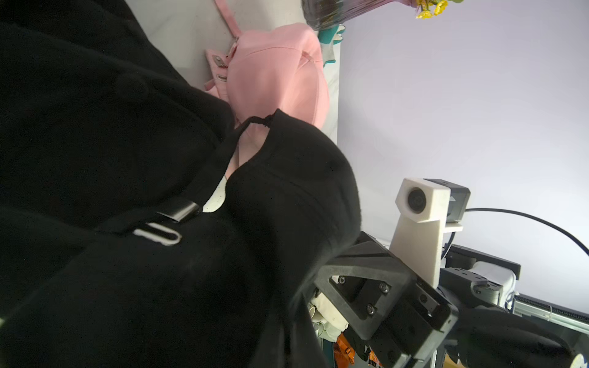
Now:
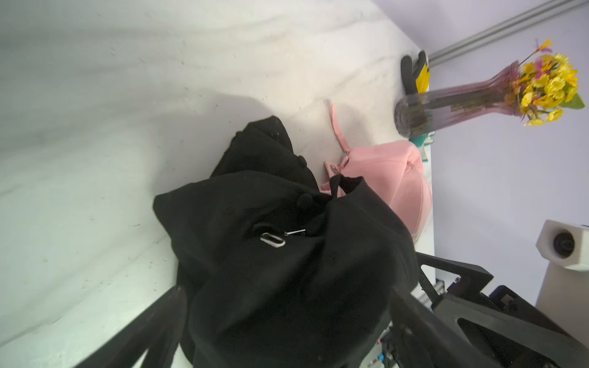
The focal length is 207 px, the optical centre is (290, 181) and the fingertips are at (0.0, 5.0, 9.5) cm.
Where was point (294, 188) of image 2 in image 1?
[99, 62]
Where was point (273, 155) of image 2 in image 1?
[59, 11]
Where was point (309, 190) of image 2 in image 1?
[142, 71]
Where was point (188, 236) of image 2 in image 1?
out of view
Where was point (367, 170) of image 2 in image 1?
[256, 60]
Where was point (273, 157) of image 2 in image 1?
[58, 10]
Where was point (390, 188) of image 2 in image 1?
[282, 84]
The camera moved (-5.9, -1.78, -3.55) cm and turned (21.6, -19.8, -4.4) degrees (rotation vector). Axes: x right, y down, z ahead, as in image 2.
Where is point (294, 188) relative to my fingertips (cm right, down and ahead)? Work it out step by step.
Same point in image 1: (99, 62)
Lens distortion: small
Without the rotation = (99, 62) rotated by (-21.6, 19.8, 4.4) degrees = (220, 156)
Shift in x = 220 - 294 = -74 px
Pixels from centre = 220 - 290 = -70 px
Depth = (focal length * move right - pixels from centre * move ahead) / shift = (207 * (-5.9) - (-70) * (-3.55)) / (-74) = (-1221.3 - 248.5) / (-74) = -1469.8 / (-74) = 19.9 cm
Right of the camera = (x - centre x) * depth / focal length = (294 - 290) * 19.9 / 207 = 0.4 cm
Down from the camera = (y - centre y) * depth / focal length = (188 - 181) * 19.9 / 207 = 0.7 cm
From the fingertips = (right, down, depth) - fingertips = (0.4, 0.7, 19.9) - (0.0, 5.0, 9.5) = (0.4, -4.3, 10.4) cm
Between the fingers? no
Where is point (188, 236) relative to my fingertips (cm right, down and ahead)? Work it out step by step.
Same point in image 1: out of view, so can't triangulate
Estimated depth ≈ 17.5 cm
Right of the camera ≈ -8.6 cm
Down from the camera ≈ 4.4 cm
From the fingertips = (right, down, depth) - fingertips = (-8.6, 4.4, 17.5) - (0.0, 5.0, 9.5) = (-8.6, -0.6, 8.0) cm
Between the fingers? no
